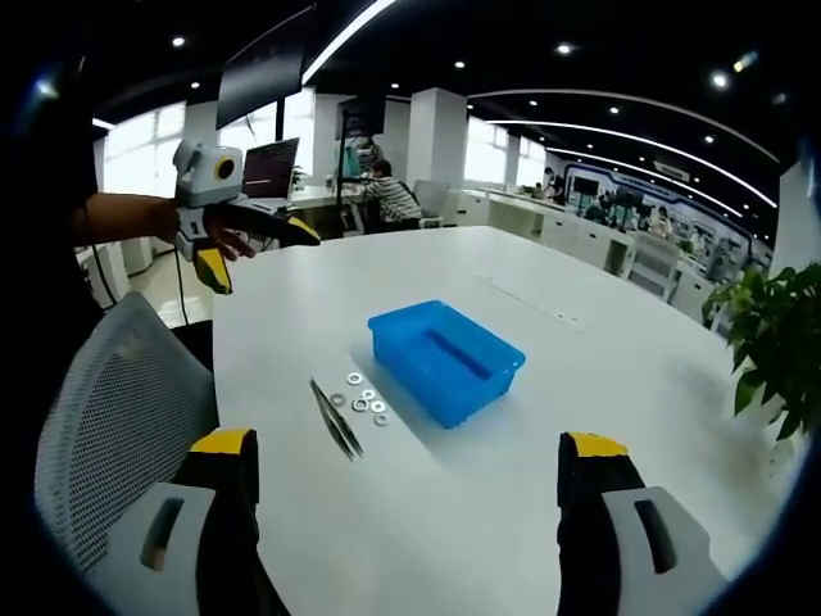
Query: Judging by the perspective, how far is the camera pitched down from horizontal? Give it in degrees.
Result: 29
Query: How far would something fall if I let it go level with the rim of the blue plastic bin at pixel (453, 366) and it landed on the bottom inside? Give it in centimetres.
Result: 5.1
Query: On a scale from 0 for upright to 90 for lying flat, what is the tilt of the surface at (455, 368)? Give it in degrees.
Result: 89
